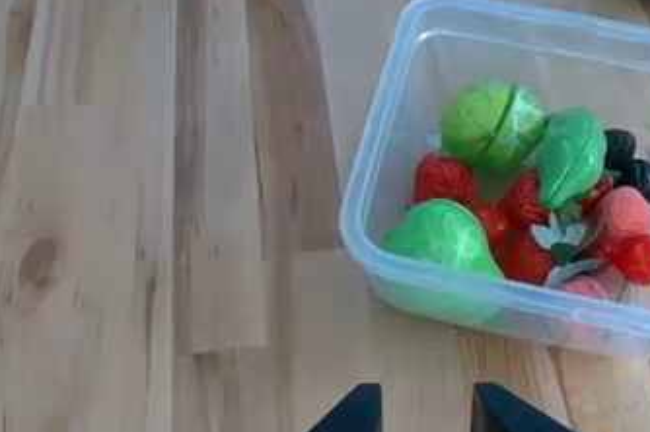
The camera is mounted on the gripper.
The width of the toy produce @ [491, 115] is 5.0 cm.
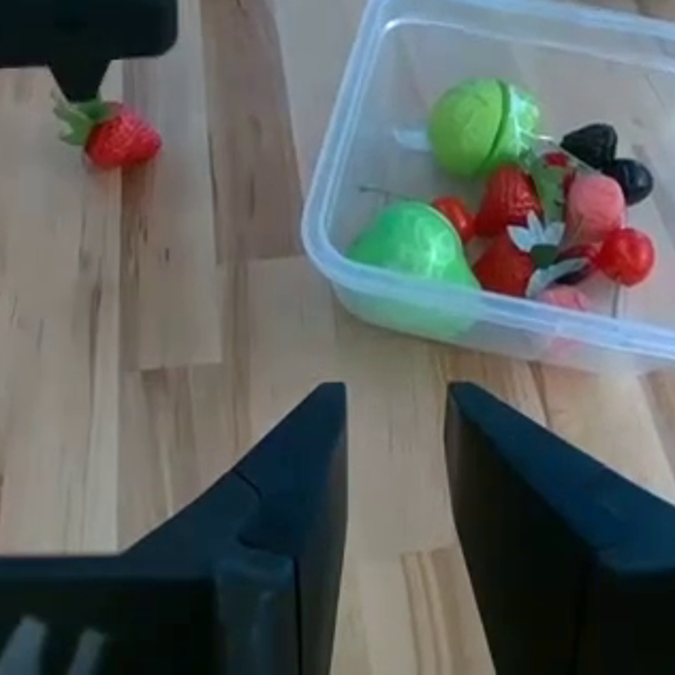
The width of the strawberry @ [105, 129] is 4.7 cm.
